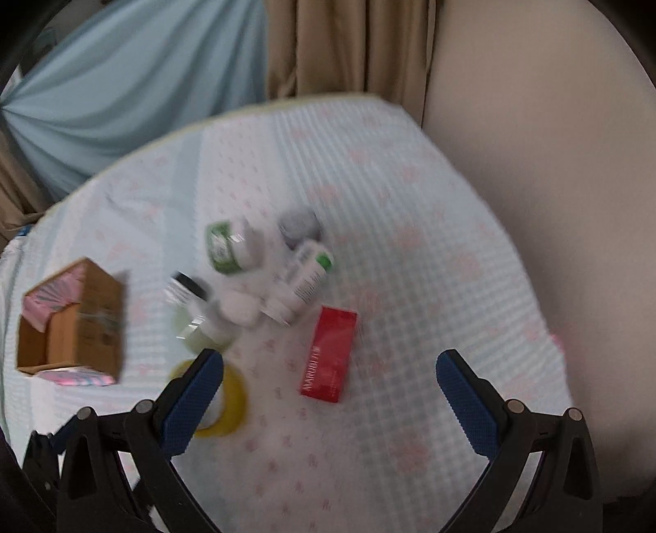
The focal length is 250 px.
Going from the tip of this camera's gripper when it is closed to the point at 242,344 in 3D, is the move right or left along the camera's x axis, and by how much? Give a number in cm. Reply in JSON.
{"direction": "left", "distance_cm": 10.6}

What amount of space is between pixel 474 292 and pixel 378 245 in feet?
0.506

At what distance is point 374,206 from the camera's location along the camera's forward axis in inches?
14.93

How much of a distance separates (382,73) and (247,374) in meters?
0.834

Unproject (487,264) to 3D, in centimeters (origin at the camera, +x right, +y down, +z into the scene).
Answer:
(24.1, -2.0, 32.8)

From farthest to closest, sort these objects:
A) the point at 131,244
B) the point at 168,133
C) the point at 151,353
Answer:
1. the point at 168,133
2. the point at 131,244
3. the point at 151,353

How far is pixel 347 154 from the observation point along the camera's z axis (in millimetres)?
437

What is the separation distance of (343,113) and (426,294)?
0.466 m

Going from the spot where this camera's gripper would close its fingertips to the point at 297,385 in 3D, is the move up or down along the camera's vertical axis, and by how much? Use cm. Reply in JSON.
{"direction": "down", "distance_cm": 8.5}

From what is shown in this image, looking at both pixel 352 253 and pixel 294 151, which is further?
pixel 294 151

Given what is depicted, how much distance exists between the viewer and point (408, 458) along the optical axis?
21.7 centimetres

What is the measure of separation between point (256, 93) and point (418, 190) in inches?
26.89

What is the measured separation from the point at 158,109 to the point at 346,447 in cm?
103.1

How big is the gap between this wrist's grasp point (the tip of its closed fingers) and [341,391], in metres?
0.160

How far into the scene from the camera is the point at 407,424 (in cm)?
23.7

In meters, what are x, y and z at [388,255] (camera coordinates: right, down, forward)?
(0.083, -0.031, 0.342)

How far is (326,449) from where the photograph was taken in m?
0.228

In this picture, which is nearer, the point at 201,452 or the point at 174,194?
the point at 201,452

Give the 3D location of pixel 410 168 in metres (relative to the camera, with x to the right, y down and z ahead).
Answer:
(0.153, -0.204, 0.421)

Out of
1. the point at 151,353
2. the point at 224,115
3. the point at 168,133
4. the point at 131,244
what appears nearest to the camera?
the point at 151,353

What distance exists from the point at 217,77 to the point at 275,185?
59.0 centimetres

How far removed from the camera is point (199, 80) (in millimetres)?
550

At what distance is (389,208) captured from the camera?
37.8 centimetres

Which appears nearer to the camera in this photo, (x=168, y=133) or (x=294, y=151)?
(x=294, y=151)

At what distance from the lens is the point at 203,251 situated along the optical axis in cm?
34.8

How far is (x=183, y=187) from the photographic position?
414 mm

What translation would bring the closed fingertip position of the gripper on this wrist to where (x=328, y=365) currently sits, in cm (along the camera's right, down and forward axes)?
(-0.2, 5.2, 11.4)
